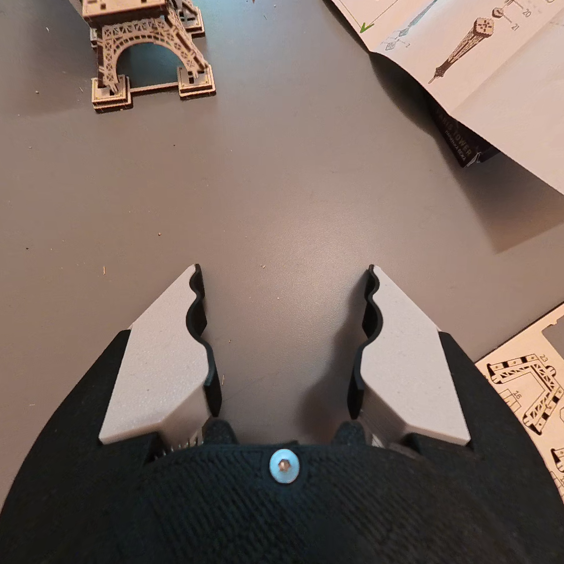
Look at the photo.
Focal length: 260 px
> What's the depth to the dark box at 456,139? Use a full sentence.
The range from the camera to the dark box at 456,139 is 167 mm.
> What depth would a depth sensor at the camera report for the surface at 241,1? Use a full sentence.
The estimated depth of the surface at 241,1 from the camera is 213 mm.
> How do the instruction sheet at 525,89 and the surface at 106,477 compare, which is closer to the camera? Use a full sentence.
Comparing the instruction sheet at 525,89 and the surface at 106,477, the smaller distance from the camera belongs to the surface at 106,477.
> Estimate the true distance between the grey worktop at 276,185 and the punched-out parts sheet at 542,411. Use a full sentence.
The grey worktop at 276,185 and the punched-out parts sheet at 542,411 sit about 191 mm from each other.
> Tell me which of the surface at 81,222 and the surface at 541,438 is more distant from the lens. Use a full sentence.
Comparing the surface at 541,438 and the surface at 81,222, the more distant object is the surface at 81,222.
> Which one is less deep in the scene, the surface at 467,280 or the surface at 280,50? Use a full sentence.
Of the surface at 467,280 and the surface at 280,50, the lower depth value goes to the surface at 467,280.
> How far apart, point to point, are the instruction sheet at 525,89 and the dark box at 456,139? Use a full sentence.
The vector from the instruction sheet at 525,89 to the dark box at 456,139 has a length of 36 mm.
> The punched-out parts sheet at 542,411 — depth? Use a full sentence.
Measured from the camera, the punched-out parts sheet at 542,411 is 128 mm away.
